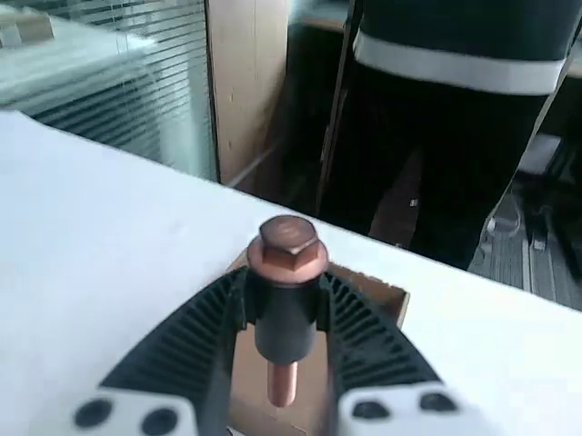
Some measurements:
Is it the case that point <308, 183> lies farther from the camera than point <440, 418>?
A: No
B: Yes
B
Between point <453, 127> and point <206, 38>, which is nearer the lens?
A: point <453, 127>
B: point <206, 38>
A
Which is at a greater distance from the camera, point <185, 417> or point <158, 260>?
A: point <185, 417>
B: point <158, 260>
B
